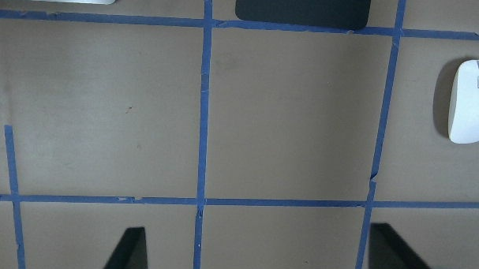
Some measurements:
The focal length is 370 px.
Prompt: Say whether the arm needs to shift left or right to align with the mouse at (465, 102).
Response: Right

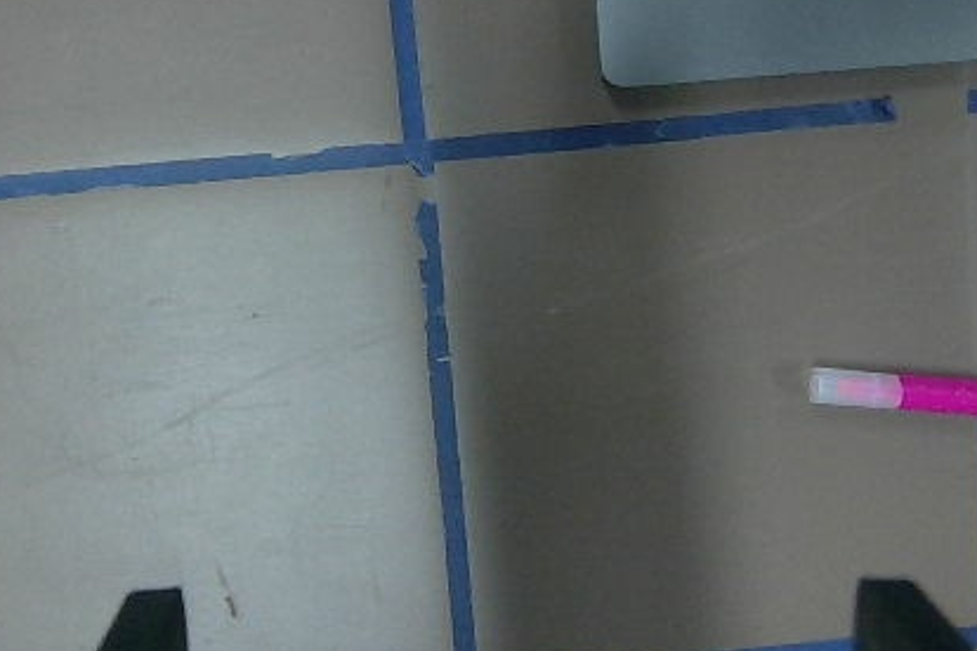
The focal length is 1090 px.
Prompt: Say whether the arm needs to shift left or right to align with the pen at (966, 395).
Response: Right

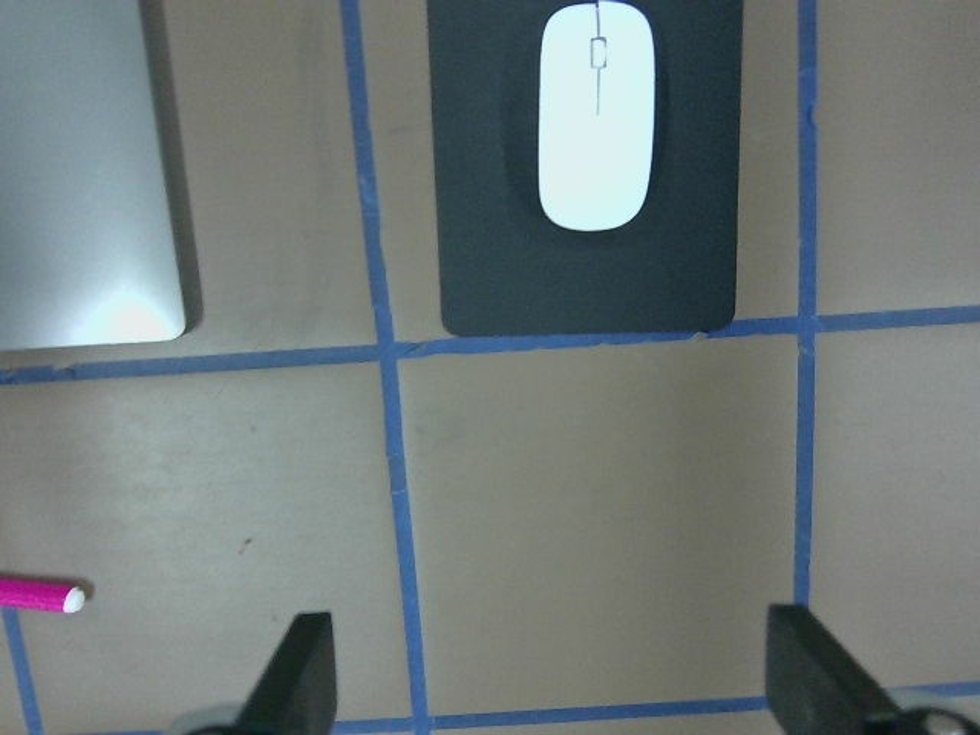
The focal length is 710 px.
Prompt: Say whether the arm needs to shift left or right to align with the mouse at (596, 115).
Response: Right

